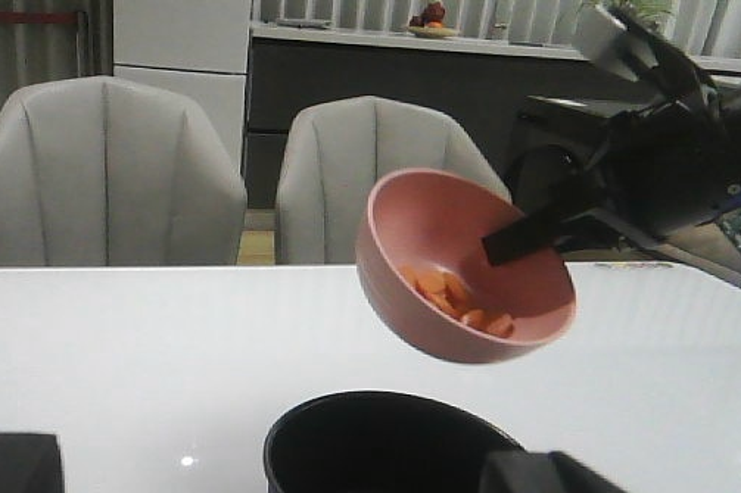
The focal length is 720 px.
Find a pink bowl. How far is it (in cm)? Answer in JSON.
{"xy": [429, 217], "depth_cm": 46.1}
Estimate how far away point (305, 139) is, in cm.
135.5
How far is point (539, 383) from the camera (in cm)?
74.2
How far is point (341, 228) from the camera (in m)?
1.42
